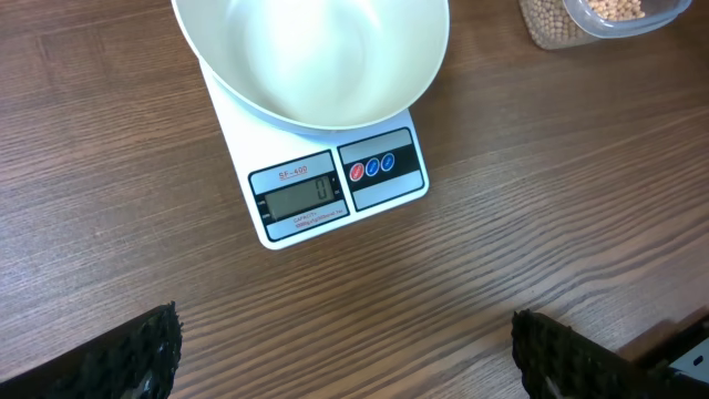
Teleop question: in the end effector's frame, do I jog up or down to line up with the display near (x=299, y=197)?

In the gripper's own frame, the vertical direction toward the display near (x=299, y=197) is down.

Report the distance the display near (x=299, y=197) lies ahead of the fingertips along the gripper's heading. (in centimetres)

Looks like 18.3cm.

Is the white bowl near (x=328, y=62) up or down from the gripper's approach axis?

To aim directly at the white bowl near (x=328, y=62), the end effector must shift, in its own frame, up.

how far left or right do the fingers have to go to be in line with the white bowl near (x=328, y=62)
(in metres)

0.021m to the left.

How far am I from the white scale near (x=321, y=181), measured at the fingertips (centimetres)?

roughly 19.9cm

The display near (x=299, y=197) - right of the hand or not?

No

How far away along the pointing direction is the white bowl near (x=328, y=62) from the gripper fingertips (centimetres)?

Roughly 22.7cm ahead of the tips.

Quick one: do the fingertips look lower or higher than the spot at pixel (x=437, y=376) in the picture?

In the picture, the fingertips appear higher than the spot at pixel (x=437, y=376).

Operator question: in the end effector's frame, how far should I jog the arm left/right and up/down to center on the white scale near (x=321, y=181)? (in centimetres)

The gripper should go 2.7cm to the left and 4.0cm down.

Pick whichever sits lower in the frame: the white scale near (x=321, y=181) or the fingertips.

The fingertips are lower in the frame.

